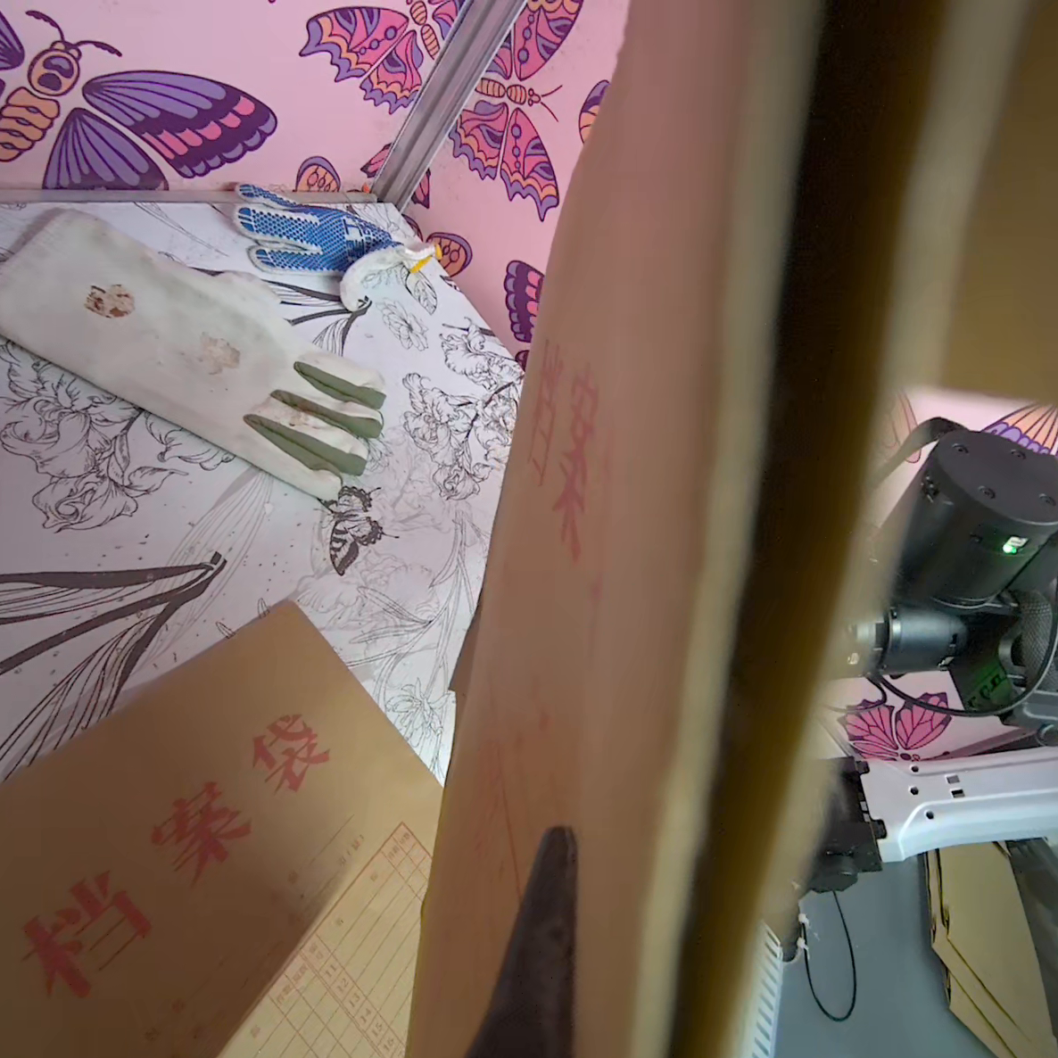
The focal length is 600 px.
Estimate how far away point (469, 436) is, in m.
0.638
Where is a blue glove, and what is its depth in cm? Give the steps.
Location: (305, 235)
Opposite edges: (302, 272), (320, 206)
Size in the image = √((320 - 302)² + (272 - 206)²) = 68 px
Physical size ≈ 7.2 cm
Depth = focal length × physical size / size in the image = 600 × 7.2 / 68 = 63.5 cm
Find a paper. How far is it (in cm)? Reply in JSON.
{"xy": [86, 927], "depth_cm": 27.4}
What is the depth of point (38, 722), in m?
0.299
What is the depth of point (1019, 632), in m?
0.303
